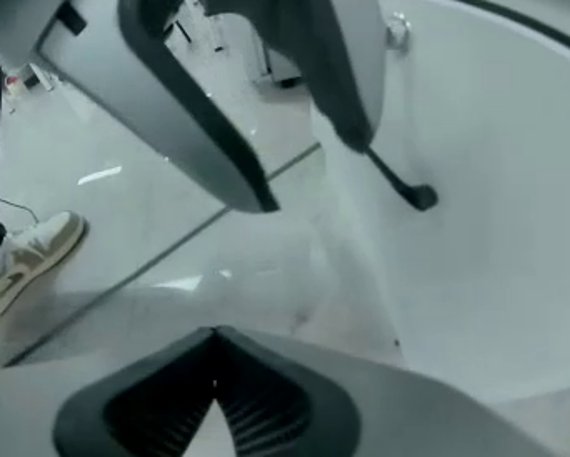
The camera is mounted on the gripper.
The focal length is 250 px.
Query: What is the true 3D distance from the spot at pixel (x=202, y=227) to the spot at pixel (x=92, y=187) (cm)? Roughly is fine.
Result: 30
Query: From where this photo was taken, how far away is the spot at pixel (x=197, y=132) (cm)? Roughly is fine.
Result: 8
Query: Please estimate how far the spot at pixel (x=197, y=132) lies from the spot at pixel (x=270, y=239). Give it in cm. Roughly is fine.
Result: 26
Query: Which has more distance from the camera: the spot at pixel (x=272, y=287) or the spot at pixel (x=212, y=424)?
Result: spot at pixel (x=272, y=287)
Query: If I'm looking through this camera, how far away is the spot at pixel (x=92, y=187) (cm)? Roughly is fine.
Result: 42
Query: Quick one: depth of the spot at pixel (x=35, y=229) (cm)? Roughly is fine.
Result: 30
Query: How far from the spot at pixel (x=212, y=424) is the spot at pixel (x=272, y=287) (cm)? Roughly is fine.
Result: 16
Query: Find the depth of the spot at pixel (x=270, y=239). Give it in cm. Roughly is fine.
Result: 33
